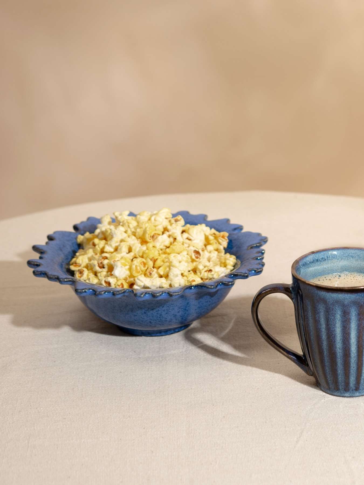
Taking depth into account, the mug handle at pixel (267,334) and the blue ceramic bowl at pixel (150,301) are 10.6 centimeters apart.
The estimated depth of the mug handle at pixel (267,334) from the camera is 75.5 centimeters.
The vector from the point at (120,406) to the ruffled bowl rim at pixel (99,290) has a length of 9.9 centimeters.
The ruffled bowl rim at pixel (99,290) sits 75.4 centimeters from the camera.
The z-distance from the camera to the point at (59,239) is 89.3 centimeters.
As far as I can tell, the blue ceramic bowl at pixel (150,301) is 78.0 centimeters from the camera.
